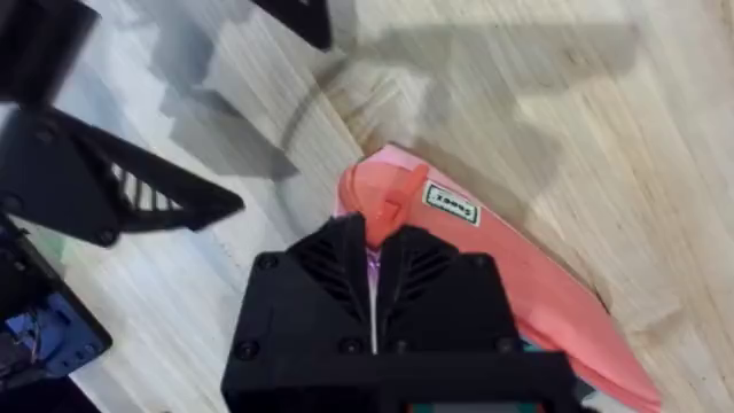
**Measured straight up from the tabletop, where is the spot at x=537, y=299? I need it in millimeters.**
110

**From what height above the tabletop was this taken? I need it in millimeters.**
293

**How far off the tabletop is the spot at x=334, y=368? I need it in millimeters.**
217

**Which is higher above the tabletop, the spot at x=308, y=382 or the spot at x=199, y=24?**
spot at x=308, y=382

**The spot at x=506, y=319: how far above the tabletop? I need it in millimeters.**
195

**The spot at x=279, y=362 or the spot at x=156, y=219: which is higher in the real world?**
spot at x=279, y=362

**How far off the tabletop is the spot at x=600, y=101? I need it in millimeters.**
0

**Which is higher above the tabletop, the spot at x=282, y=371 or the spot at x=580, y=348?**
spot at x=282, y=371

